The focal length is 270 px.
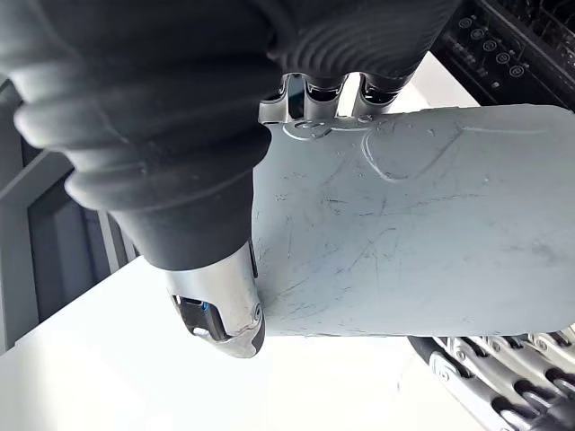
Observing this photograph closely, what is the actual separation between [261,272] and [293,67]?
6.3 centimetres

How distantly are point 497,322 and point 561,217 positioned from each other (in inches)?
1.45

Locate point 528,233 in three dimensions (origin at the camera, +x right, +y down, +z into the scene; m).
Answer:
(0.070, 0.002, 0.076)

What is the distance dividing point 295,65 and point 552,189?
0.08 m

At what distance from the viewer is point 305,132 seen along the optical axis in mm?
99

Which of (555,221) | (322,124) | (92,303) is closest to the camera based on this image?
(555,221)

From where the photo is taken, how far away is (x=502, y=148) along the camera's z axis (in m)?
0.08

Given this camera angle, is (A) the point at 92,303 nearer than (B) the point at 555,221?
No

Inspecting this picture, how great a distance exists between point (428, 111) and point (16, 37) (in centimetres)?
10.6

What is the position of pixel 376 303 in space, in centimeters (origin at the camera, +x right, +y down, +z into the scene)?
(3.2, 2.6, 9.1)

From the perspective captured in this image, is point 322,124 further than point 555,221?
Yes

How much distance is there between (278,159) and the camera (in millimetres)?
97

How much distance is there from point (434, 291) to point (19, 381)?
1.36 meters

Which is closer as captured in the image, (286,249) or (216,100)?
(216,100)

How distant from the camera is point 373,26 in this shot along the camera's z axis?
0.06 meters

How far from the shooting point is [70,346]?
881 mm

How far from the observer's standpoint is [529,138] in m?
0.08

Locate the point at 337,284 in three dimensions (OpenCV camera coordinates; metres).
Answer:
(0.019, 0.020, 0.091)

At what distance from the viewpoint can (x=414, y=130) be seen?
0.09 meters

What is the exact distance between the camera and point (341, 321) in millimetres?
95

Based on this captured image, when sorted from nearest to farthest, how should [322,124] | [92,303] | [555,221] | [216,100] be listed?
1. [216,100]
2. [555,221]
3. [322,124]
4. [92,303]

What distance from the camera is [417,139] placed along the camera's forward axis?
0.281 ft

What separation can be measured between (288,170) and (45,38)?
68mm
